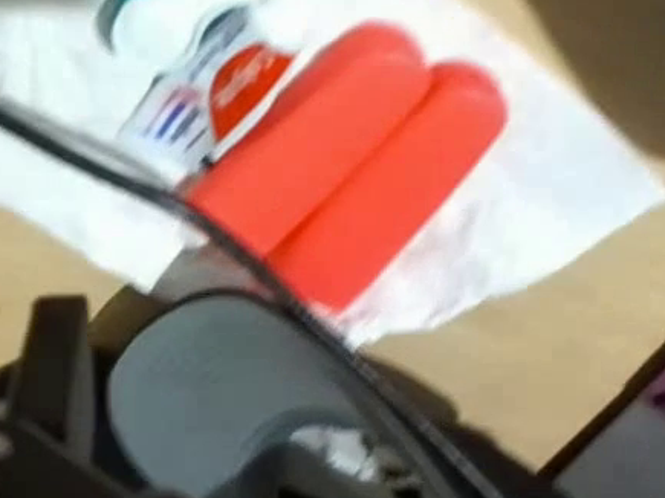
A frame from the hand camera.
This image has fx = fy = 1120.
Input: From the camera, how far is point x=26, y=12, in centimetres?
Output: 37.3 centimetres
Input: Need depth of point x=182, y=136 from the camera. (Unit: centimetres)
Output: 41.4 centimetres
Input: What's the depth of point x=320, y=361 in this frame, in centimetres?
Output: 46.8 centimetres
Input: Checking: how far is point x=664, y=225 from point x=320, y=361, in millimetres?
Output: 152 millimetres
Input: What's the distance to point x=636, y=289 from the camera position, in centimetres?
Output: 51.0 centimetres
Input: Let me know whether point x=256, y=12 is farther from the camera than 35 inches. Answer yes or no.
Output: no
